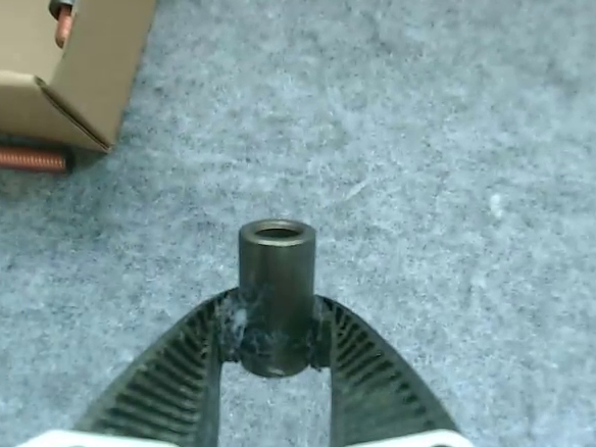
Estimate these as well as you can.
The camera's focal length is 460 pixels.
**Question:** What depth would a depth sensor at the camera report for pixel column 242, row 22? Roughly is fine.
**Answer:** 20 cm.

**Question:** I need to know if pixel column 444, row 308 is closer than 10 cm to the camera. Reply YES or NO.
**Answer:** NO.

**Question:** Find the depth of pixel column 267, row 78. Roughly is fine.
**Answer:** 19 cm.

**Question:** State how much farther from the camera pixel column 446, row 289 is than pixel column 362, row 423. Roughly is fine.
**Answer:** 8 cm.

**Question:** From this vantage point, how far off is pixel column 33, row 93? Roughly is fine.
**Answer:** 14 cm.

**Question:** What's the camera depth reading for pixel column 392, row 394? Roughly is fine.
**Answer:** 9 cm.

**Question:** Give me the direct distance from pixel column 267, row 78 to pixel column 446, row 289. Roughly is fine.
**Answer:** 11 cm.

